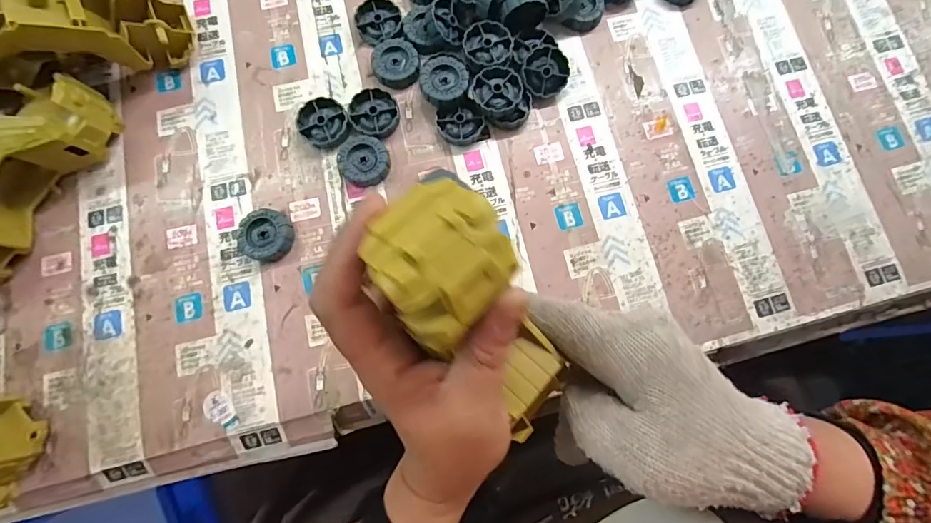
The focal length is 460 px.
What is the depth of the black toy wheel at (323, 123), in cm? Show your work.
Edges: (295, 124), (350, 124)
Real span ≈ 4.4 cm
Span in the image = 350 - 295 = 55 px
Distance from the camera = focal length * real span / span in the image = 460 * 4.4 / 55 = 36.8 cm
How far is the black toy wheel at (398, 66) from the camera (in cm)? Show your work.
Edges: (395, 37), (395, 89)
Real span ≈ 4.2 cm
Span in the image = 89 - 37 = 52 px
Distance from the camera = focal length * real span / span in the image = 460 * 4.2 / 52 = 37.2 cm
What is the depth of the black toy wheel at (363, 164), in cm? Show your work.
Edges: (336, 161), (390, 161)
Real span ≈ 4.3 cm
Span in the image = 390 - 336 = 54 px
Distance from the camera = focal length * real span / span in the image = 460 * 4.3 / 54 = 36.6 cm
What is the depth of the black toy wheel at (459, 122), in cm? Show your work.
Edges: (438, 133), (482, 114)
Real span ≈ 3.9 cm
Span in the image = sqrt((482 - 438)^2 + (133 - 114)^2) = 48 px
Distance from the camera = focal length * real span / span in the image = 460 * 3.9 / 48 = 37.4 cm
